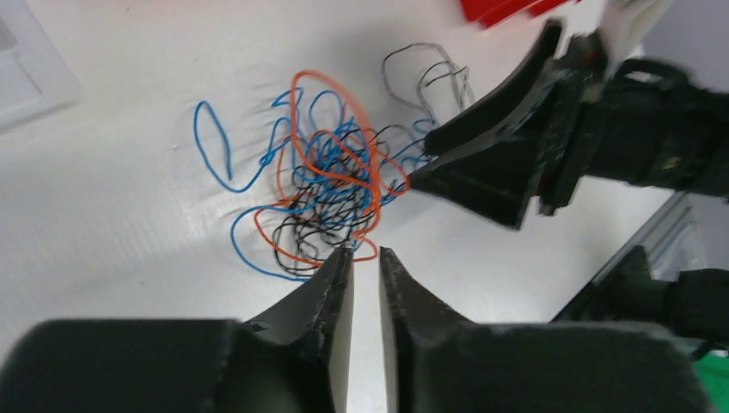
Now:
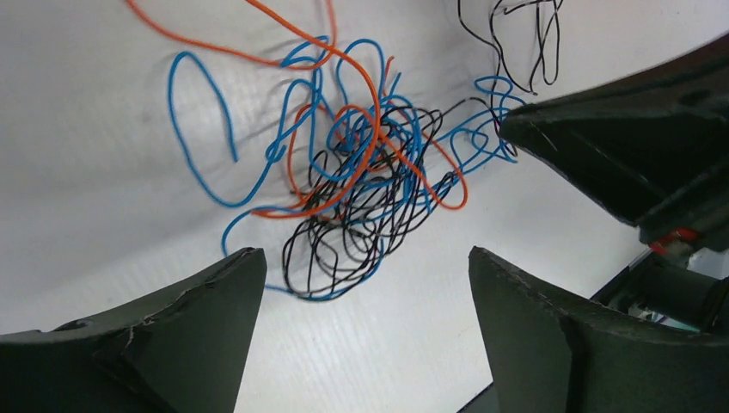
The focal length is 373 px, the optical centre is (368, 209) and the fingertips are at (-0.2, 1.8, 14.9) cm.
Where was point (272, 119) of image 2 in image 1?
[263, 147]
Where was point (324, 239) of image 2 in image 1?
[306, 239]
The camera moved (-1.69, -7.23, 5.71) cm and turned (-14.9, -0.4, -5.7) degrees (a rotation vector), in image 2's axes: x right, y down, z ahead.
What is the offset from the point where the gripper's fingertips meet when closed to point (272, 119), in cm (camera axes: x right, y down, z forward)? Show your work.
In image 1: (263, 147)
Lens distortion: small
With the camera's turn undone = (263, 147) rotated by (14.9, 0.4, 5.7) degrees = (269, 29)
Disparity in y = 29 - 119 = -90 px
Pixels from centre = 29 - 209 = -180 px
Depth = (focal length × move down - pixels from centre × move ahead) / disparity = (373 × (-7.23) - (-180) × 5.71) / (-90) = (-2696.79 - (-1027.8)) / (-90) = -1668.99 / (-90) = 18.5 cm
Right of the camera = (x - centre x) × depth / focal length = (272 - 368) × 18.5 / 373 = -4.8 cm
Down from the camera = (y - centre y) × depth / focal length = (119 - 209) × 18.5 / 373 = -4.5 cm
From the fingertips = (right, down, depth) - fingertips = (-4.8, -4.5, 18.5) - (-0.2, 1.8, 14.9) = (-4.6, -6.3, 3.6) cm
Would closing now pinch that exact spot? no
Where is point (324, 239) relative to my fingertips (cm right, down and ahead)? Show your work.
In image 1: (306, 239)
Lens distortion: small
With the camera's turn undone = (306, 239) rotated by (14.9, 0.4, 5.7) degrees = (310, 135)
Disparity in y = 135 - 239 = -104 px
Pixels from centre = 135 - 209 = -74 px
Depth = (focal length × move down - pixels from centre × move ahead) / disparity = (373 × (-7.23) - (-74) × 5.71) / (-104) = (-2696.79 - (-422.54)) / (-104) = -2274.25 / (-104) = 21.9 cm
Right of the camera = (x - centre x) × depth / focal length = (324 - 368) × 21.9 / 373 = -2.6 cm
Down from the camera = (y - centre y) × depth / focal length = (239 - 209) × 21.9 / 373 = 1.8 cm
From the fingertips = (right, down, depth) - fingertips = (-2.6, 1.8, 21.9) - (-0.2, 1.8, 14.9) = (-2.4, 0.0, 7.0) cm
Would closing now pinch that exact spot? no
